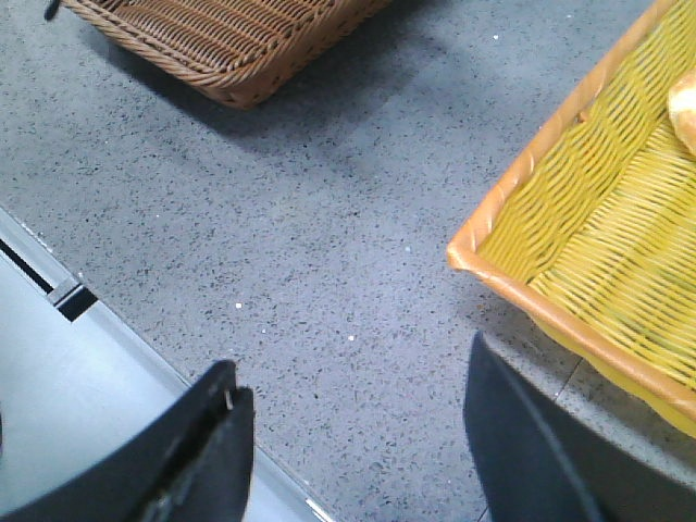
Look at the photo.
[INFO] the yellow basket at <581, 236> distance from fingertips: 26.2 cm.
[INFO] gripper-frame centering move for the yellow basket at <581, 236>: Right 14.1 cm; down 3.9 cm.
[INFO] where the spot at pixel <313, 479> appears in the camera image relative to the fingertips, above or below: Below.
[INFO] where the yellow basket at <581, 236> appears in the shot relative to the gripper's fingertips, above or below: Above.
